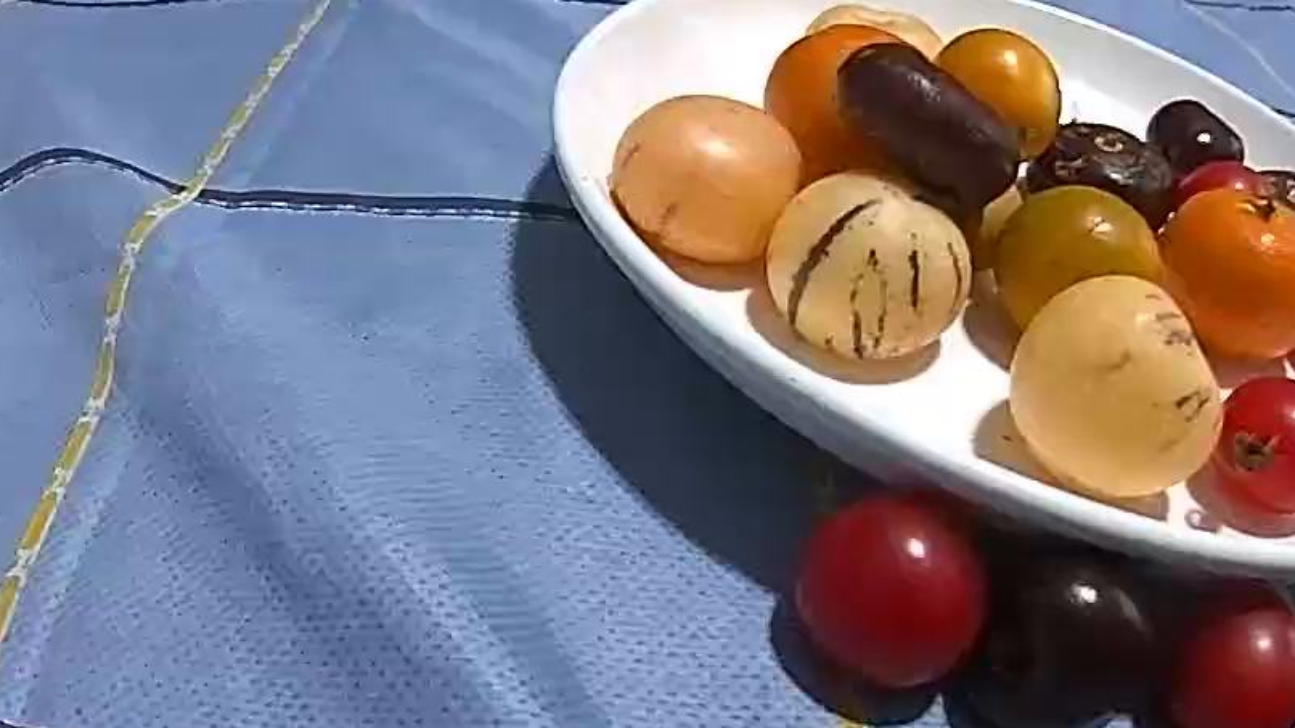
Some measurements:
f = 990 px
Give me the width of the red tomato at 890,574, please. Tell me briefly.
1.2 inches or so.
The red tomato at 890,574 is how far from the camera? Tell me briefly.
It's about 5.7 inches away.
